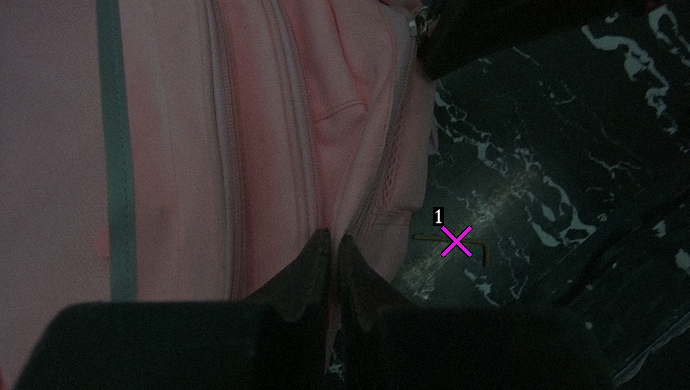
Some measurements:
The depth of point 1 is 28.1 cm.
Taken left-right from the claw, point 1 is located 9.6 cm right.
